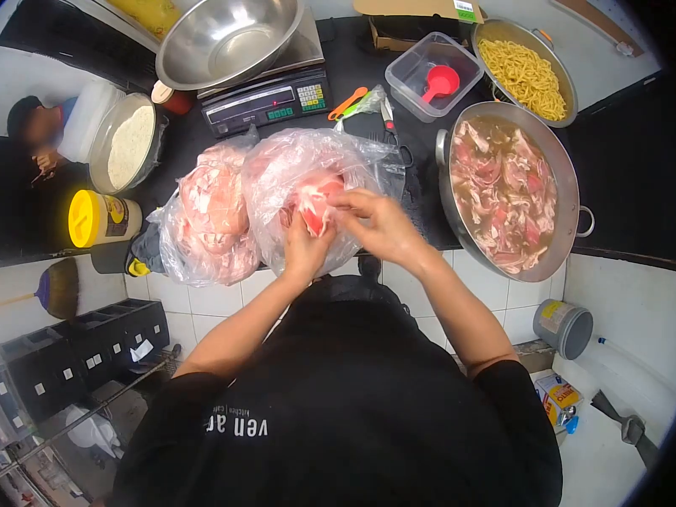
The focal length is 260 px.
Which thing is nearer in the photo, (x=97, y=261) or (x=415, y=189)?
(x=415, y=189)

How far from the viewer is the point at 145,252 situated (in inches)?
24.78

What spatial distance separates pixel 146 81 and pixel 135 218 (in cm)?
44.0

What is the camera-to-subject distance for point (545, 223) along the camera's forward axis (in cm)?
48.3

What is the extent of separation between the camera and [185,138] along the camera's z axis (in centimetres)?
62.1

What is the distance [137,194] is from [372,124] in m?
0.74

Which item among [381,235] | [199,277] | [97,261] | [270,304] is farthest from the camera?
[97,261]

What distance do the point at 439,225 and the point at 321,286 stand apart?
364 millimetres

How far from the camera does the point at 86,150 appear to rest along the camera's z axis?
515 mm

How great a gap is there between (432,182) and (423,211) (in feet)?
0.26

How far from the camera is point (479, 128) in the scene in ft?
1.58

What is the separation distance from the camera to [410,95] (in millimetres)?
489

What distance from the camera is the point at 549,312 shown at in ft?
3.98

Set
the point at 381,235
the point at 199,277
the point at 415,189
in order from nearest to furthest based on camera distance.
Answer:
the point at 381,235, the point at 199,277, the point at 415,189

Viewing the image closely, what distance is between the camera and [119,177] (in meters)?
0.62

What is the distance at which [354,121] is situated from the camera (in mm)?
594

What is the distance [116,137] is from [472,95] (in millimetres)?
1174

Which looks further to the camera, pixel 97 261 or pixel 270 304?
pixel 97 261

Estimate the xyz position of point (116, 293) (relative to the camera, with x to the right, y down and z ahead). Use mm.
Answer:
(-1718, 311, 1457)

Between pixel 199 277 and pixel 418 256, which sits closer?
pixel 418 256

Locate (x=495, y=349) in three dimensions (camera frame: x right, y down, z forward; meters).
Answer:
(0.219, 0.128, 0.288)

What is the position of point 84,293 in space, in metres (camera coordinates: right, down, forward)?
(-1.666, 0.266, 1.078)

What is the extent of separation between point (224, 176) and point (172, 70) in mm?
338
